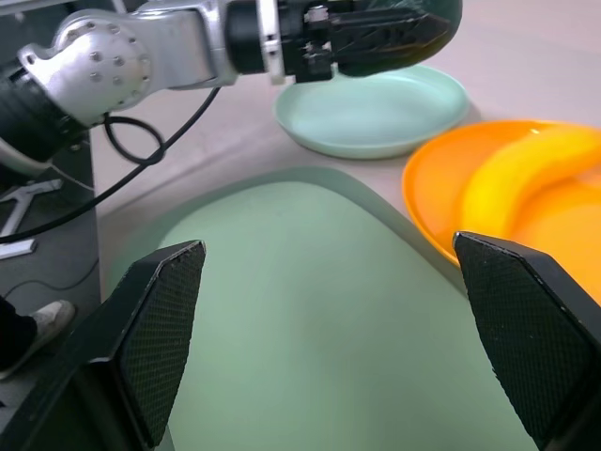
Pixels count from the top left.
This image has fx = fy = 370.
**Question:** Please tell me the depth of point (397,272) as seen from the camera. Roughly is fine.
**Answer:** Point (397,272) is at a depth of 0.23 m.

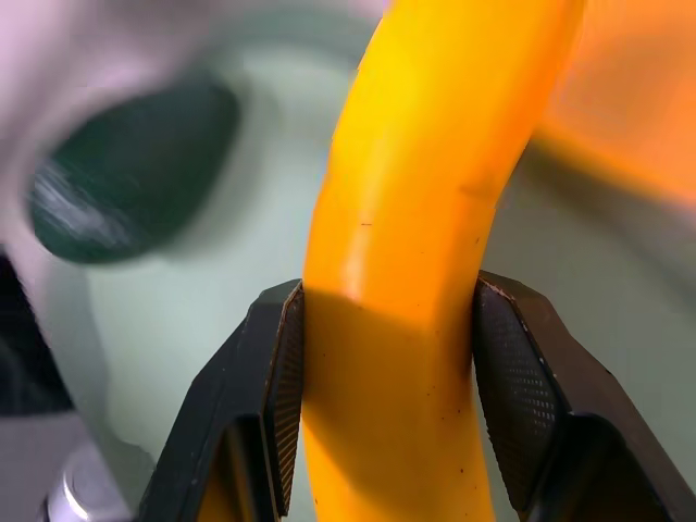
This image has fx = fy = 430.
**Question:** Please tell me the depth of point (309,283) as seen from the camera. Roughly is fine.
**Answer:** Point (309,283) is at a depth of 0.09 m.

